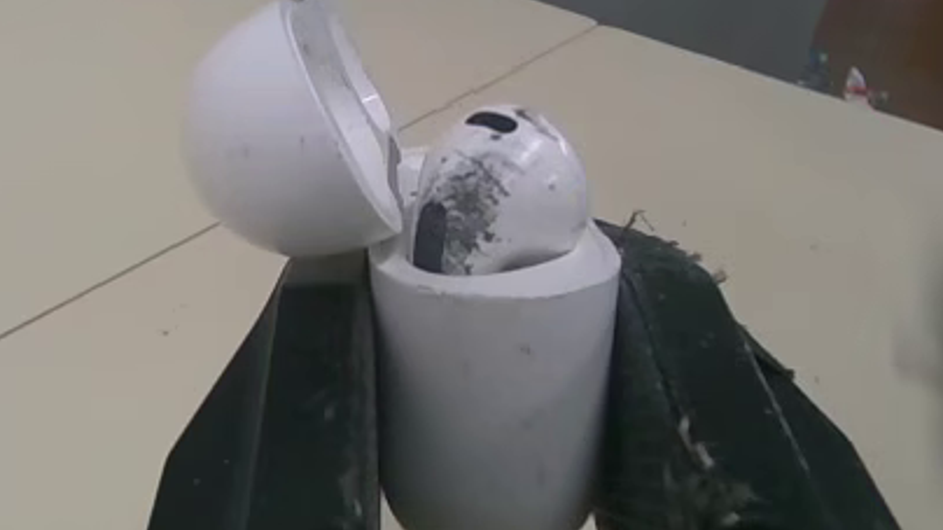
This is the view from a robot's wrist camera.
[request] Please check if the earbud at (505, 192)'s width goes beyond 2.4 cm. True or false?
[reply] False.
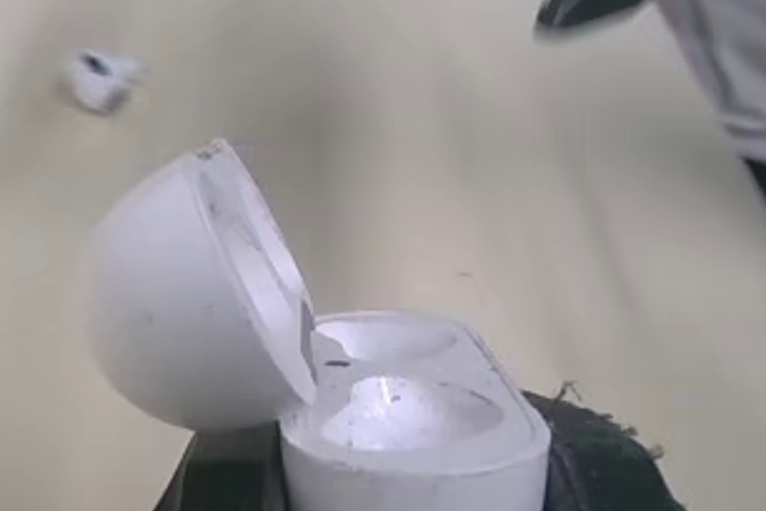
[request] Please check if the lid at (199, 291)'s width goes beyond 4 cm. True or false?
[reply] False.
